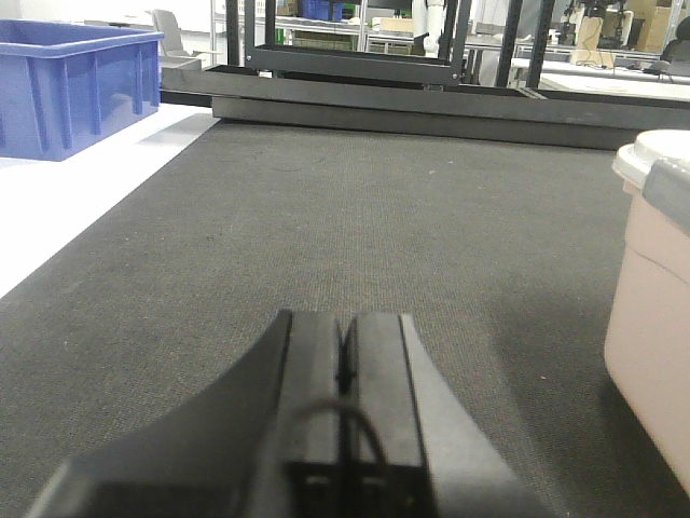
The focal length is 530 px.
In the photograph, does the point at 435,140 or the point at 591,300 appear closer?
the point at 591,300

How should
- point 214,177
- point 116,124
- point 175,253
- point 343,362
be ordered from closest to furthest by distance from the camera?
point 343,362 → point 175,253 → point 214,177 → point 116,124

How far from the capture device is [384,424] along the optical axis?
3.05 inches

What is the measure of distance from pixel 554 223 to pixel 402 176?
0.724 ft

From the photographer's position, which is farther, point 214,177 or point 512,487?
point 214,177

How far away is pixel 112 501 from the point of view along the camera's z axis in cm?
5.3

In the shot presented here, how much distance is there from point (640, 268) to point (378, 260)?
0.235 metres

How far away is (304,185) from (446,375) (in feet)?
1.280

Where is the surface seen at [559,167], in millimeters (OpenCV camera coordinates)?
(353, -104, 834)

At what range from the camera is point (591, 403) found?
1.034 feet

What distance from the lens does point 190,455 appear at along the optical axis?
6.3 cm

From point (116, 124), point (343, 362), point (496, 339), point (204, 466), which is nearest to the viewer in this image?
point (204, 466)

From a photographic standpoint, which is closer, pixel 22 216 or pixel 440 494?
pixel 440 494

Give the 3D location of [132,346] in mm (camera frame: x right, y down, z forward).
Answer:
(-128, 72, 342)

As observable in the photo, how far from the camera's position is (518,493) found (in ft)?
0.209

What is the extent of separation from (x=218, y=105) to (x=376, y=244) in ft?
1.862

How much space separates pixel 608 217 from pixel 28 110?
770mm

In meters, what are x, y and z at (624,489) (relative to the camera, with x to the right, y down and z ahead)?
(0.141, 0.123, 0.257)

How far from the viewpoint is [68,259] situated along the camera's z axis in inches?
17.89

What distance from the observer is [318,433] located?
0.242 feet

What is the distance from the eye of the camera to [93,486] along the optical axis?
55mm

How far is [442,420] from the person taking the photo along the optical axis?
79 mm

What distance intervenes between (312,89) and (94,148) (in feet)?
1.206
